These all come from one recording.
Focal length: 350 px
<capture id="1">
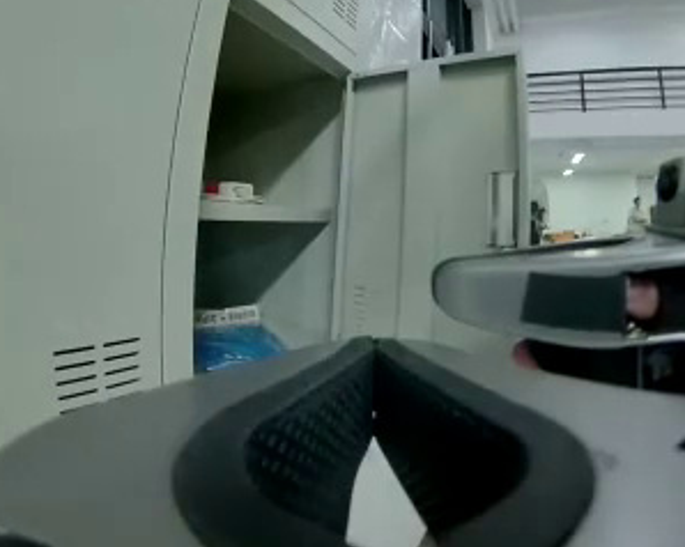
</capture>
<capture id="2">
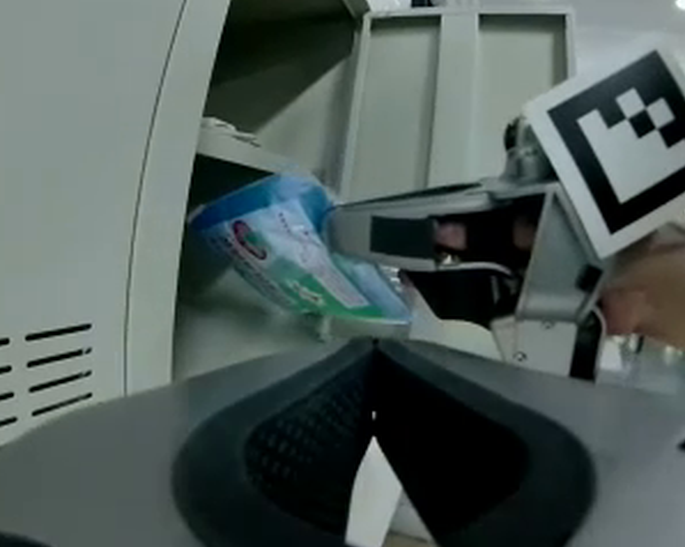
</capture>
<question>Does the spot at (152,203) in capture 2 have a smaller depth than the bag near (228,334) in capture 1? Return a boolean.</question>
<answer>True</answer>
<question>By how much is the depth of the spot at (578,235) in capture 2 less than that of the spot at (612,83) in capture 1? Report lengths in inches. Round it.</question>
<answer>171in.</answer>
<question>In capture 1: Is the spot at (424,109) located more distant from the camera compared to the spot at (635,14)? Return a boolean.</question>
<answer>False</answer>
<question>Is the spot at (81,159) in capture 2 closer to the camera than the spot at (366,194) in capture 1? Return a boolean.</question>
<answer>True</answer>
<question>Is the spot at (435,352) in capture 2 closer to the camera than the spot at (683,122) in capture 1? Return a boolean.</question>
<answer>True</answer>
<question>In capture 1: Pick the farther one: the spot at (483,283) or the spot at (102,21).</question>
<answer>The spot at (102,21).</answer>
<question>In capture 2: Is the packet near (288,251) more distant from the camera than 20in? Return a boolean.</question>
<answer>False</answer>
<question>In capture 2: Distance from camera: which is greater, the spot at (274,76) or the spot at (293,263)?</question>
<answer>The spot at (274,76).</answer>
